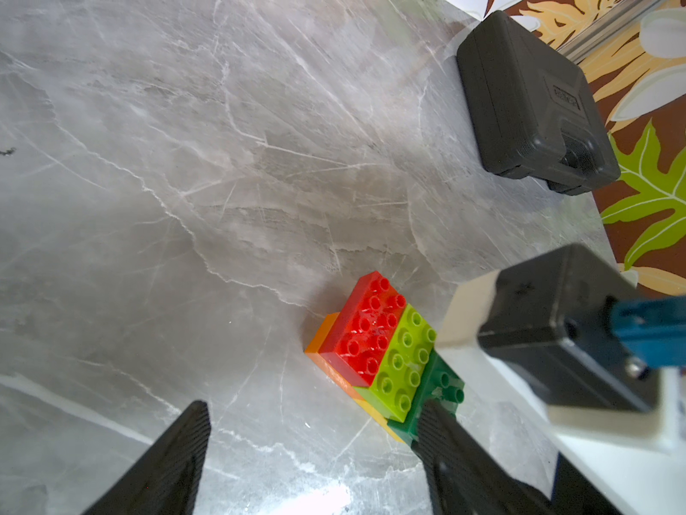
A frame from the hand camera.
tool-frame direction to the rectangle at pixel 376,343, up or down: down
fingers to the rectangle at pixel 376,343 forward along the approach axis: 7.4 cm
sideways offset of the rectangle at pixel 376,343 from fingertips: right by 3.9 cm
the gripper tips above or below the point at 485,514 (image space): above
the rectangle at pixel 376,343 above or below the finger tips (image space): above
